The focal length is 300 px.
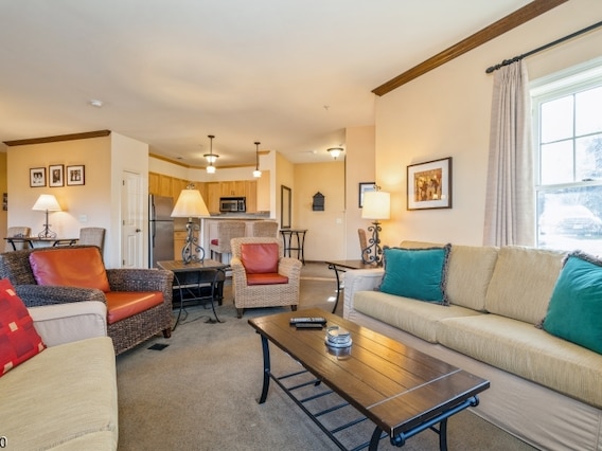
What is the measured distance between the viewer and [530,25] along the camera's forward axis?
2395mm

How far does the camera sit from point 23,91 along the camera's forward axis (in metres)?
3.58

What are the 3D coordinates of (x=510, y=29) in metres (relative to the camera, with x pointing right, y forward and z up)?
(1.67, 2.51, 1.57)

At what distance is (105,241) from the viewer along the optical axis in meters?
5.20

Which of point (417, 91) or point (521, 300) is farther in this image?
point (417, 91)

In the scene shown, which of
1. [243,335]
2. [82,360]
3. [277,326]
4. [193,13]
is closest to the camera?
[82,360]

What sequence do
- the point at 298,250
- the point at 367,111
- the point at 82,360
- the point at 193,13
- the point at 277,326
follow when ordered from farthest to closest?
1. the point at 298,250
2. the point at 367,111
3. the point at 193,13
4. the point at 277,326
5. the point at 82,360

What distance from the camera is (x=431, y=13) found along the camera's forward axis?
2400 millimetres

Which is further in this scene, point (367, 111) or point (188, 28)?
point (367, 111)

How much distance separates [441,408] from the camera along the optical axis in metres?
1.05

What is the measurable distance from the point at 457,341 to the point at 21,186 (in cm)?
749

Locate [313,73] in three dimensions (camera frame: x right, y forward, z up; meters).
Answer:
(0.12, 3.29, 1.64)

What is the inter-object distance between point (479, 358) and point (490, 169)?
1.58 m

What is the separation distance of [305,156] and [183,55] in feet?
14.8

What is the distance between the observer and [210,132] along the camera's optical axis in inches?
211

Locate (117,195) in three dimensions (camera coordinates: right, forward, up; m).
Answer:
(-3.24, 5.21, 0.53)

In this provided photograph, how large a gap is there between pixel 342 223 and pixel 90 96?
5.73 metres

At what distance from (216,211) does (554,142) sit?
23.2ft

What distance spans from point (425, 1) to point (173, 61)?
2.31 metres

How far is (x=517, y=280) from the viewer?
2.06 meters

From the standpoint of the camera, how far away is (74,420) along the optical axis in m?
0.94

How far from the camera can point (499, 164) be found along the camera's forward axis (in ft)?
8.24

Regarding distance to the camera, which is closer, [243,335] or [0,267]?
[0,267]
